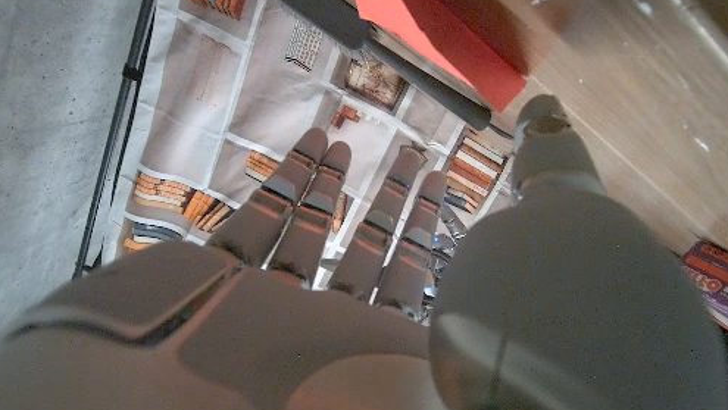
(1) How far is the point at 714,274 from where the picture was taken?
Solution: It's about 9.3 in away.
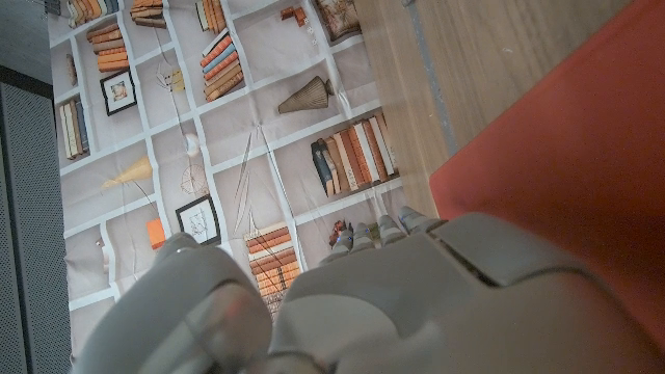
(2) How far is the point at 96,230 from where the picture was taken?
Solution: It's about 23.0 in away.
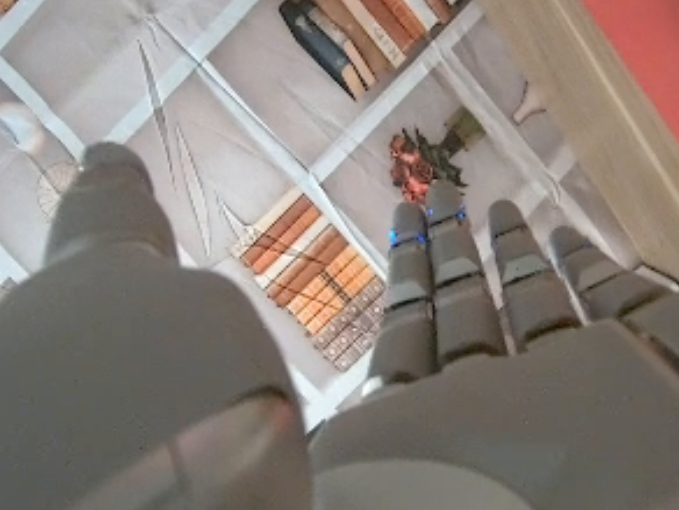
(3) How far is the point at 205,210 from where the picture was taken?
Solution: It's about 23.3 in away.
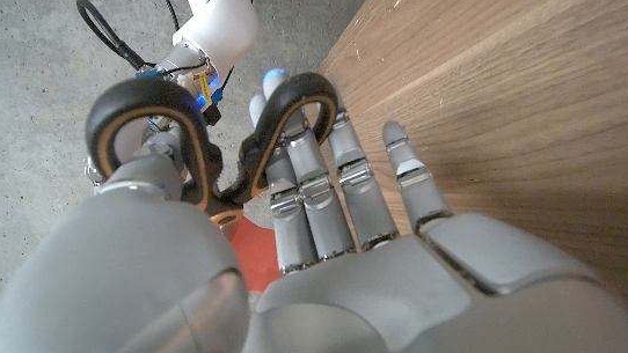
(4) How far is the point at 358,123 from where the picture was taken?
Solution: It's about 14.9 in away.
